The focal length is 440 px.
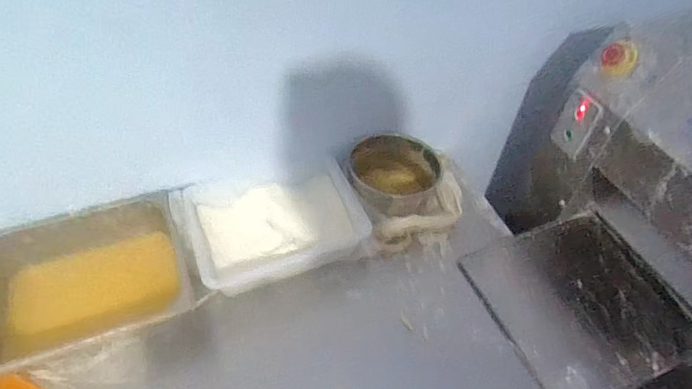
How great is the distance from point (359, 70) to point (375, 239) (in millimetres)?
342

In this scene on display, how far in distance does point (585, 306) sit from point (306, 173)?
2.024 feet

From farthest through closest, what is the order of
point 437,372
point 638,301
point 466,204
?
point 466,204 > point 638,301 > point 437,372

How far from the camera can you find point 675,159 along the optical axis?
2.267ft

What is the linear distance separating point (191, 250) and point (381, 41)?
55.2 centimetres

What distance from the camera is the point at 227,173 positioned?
0.920 meters

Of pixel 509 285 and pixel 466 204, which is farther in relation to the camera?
pixel 466 204

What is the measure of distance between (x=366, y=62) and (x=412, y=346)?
0.559 m

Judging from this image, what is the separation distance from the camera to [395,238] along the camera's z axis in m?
0.899

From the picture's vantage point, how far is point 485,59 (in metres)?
1.001

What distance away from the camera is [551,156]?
93.0cm

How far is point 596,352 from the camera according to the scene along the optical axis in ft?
2.550

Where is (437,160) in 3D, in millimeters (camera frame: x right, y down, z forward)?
(196, -72, 941)

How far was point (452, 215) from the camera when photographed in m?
0.929

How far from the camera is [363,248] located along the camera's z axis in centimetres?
88.5

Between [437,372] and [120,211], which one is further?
[120,211]

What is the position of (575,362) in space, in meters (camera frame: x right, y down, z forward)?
(0.409, 0.301, 0.762)

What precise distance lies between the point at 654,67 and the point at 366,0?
21.13 inches

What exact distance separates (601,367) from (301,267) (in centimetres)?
56.8

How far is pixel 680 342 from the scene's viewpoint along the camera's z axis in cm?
78.3

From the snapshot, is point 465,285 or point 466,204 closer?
point 465,285

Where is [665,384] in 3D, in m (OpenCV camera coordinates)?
(0.644, 0.383, 0.849)

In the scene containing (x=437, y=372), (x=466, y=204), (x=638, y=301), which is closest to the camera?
(x=437, y=372)
